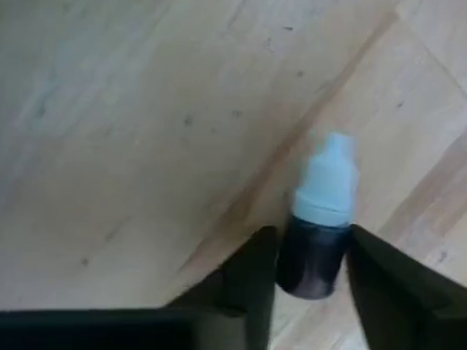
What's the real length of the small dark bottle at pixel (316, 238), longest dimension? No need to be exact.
4 centimeters
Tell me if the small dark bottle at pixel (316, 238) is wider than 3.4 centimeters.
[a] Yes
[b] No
b
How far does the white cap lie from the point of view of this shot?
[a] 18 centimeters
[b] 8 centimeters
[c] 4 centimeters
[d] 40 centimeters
b
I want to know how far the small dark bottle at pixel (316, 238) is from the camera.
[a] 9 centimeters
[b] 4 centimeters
a
